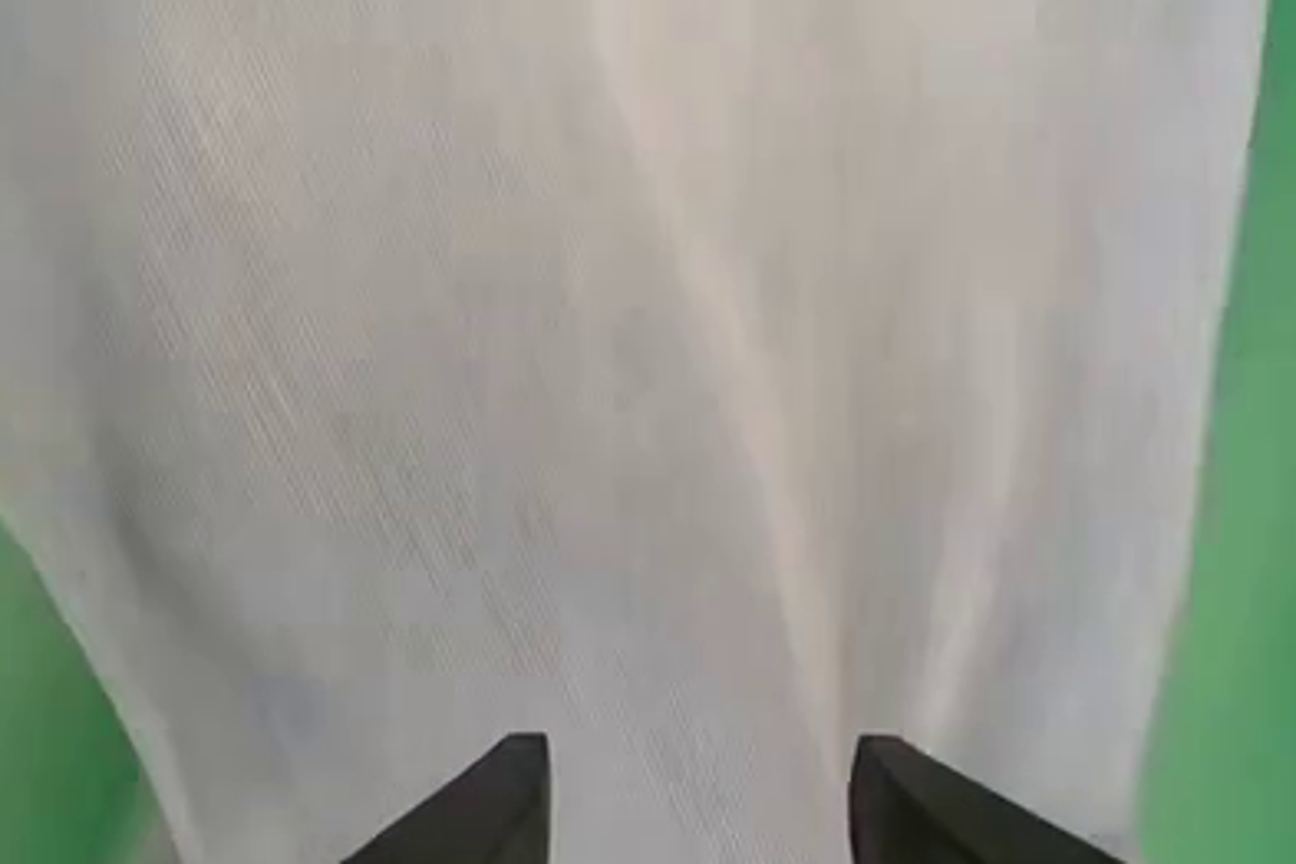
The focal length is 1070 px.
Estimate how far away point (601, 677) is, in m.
0.184
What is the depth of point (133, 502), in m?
0.161
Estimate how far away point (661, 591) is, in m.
0.186
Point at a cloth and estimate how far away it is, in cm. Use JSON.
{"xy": [572, 351], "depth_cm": 17.9}
